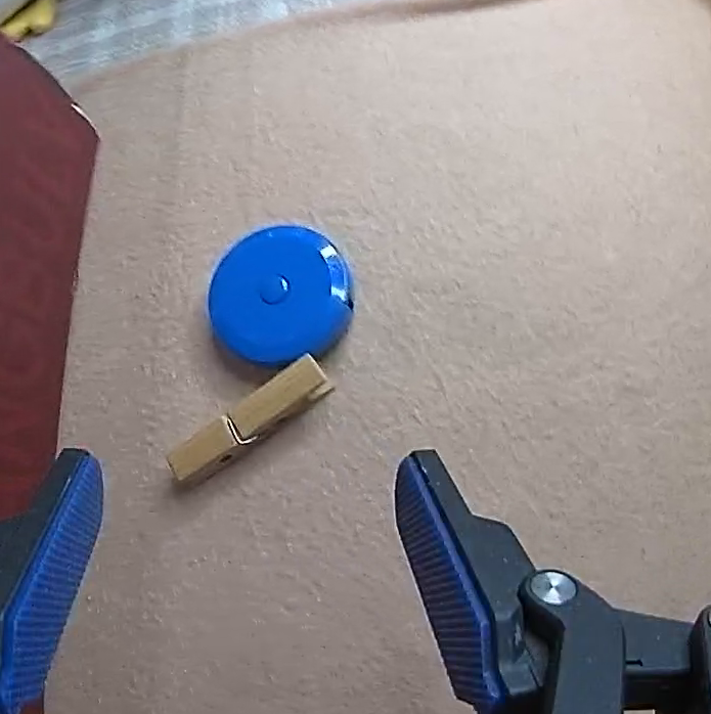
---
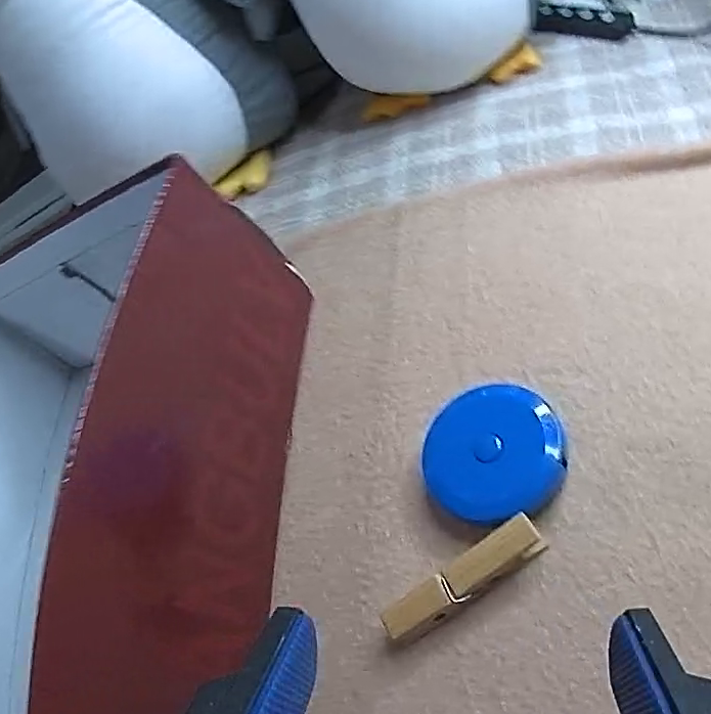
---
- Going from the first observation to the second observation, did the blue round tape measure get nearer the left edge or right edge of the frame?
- right edge
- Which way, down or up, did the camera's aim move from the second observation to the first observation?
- down
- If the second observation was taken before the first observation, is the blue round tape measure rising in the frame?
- yes
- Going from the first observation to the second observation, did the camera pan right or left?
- left
